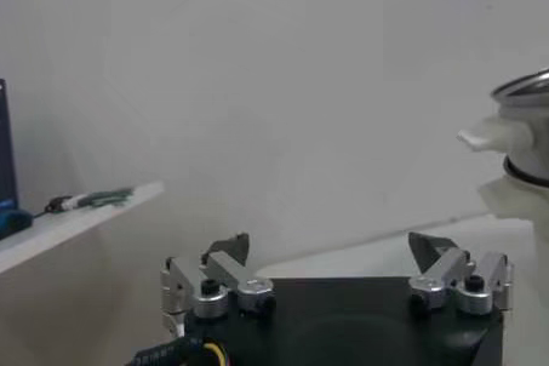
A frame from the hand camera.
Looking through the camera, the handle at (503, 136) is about thirty-two centimetres away.
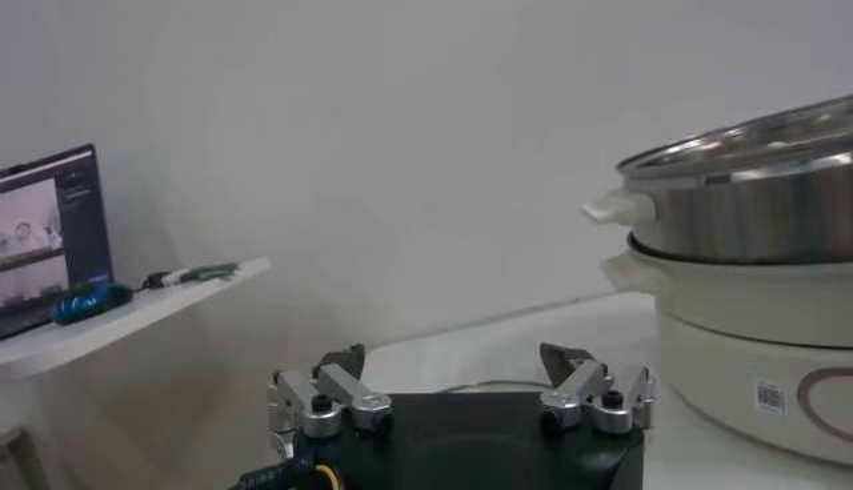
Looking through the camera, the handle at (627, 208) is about thirty-five centimetres away.
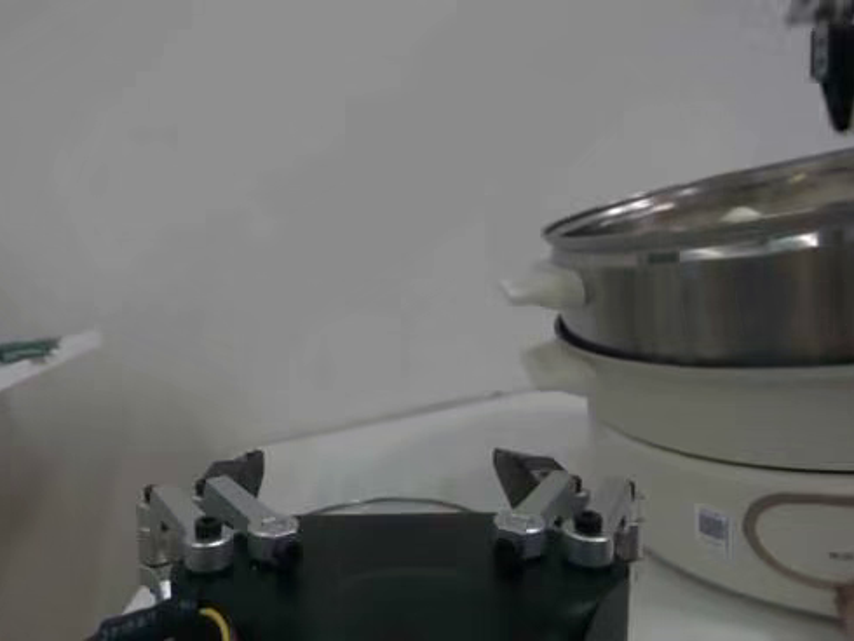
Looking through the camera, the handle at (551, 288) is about thirty-six centimetres away.
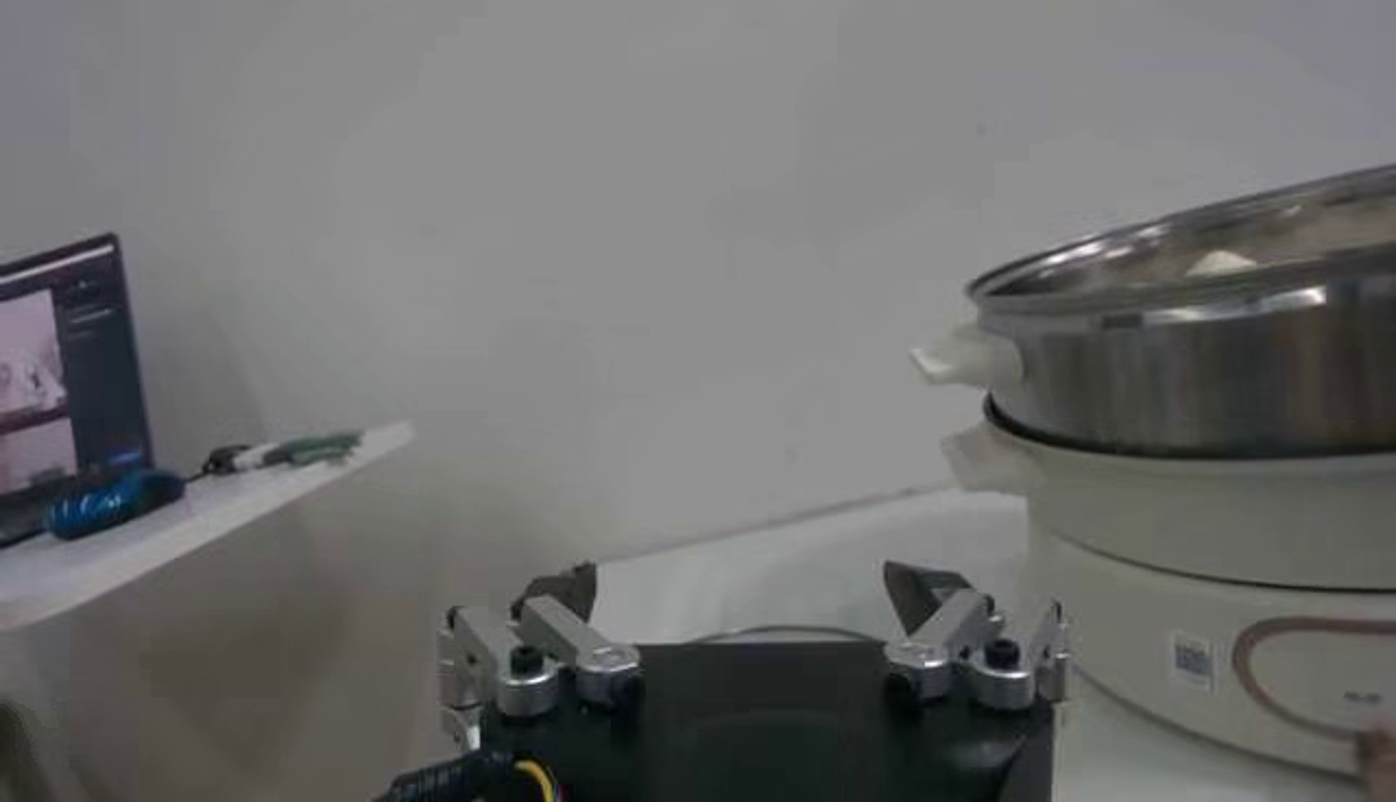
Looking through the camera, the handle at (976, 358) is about thirty-six centimetres away.
